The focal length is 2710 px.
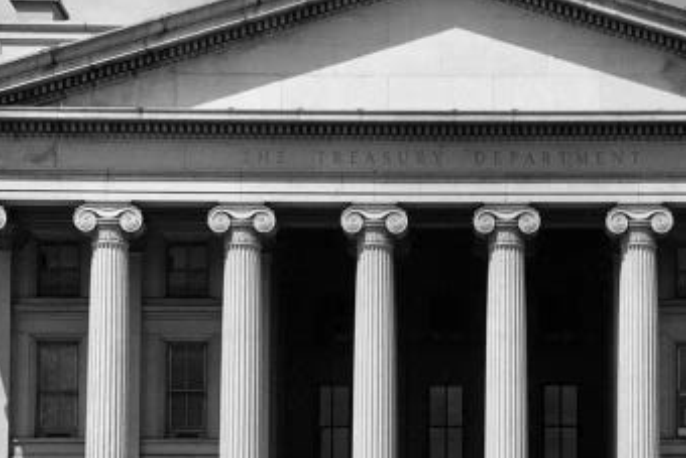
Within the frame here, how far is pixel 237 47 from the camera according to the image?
211ft

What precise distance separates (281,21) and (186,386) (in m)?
9.66

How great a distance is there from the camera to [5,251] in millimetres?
66780

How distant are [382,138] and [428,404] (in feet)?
32.6

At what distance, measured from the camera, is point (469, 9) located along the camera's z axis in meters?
64.6

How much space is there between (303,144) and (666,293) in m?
10.1

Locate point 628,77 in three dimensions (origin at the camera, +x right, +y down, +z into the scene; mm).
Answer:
(6759, -3589, 63977)

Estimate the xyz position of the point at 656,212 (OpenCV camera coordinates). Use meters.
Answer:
(7.36, -0.38, 63.30)

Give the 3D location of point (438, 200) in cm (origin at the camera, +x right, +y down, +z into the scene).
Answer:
(226, -67, 6376)

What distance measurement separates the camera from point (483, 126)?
208 ft

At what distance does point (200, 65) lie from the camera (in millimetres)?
64355

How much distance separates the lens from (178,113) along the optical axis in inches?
2505

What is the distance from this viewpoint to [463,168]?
63.9 m

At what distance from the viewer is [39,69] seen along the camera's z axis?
209 feet

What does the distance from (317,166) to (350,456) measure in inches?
397

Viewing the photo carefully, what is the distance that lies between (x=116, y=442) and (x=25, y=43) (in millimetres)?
10868

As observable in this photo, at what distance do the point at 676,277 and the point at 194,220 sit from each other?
12065 millimetres

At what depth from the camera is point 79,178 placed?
64214mm
